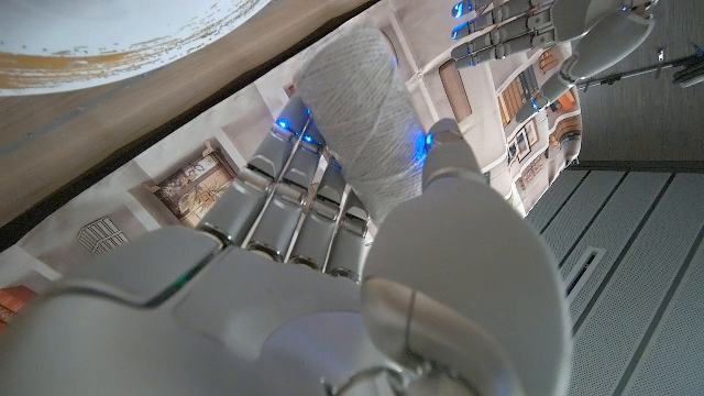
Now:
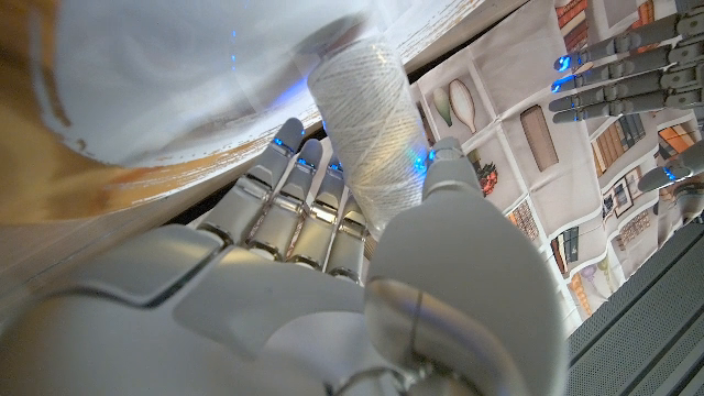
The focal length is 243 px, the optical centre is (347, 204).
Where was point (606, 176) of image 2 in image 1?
[510, 126]
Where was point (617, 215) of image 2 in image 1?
[519, 160]
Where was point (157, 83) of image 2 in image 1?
out of view
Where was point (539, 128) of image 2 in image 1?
[455, 81]
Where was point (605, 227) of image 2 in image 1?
[510, 170]
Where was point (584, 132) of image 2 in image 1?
[491, 86]
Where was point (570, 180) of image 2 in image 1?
[482, 130]
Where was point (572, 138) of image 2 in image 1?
[482, 91]
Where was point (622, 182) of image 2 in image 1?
[522, 131]
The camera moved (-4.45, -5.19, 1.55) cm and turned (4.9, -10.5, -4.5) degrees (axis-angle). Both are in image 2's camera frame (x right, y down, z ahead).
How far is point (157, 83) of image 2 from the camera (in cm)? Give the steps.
Same point in image 1: out of view, so can't triangulate
Estimated depth ~ 7.5 cm
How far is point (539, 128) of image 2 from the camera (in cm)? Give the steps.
Same point in image 1: (455, 81)
Lens distortion: small, but non-square pixels can throw off triangulation
Estimated depth ~ 62.7 cm
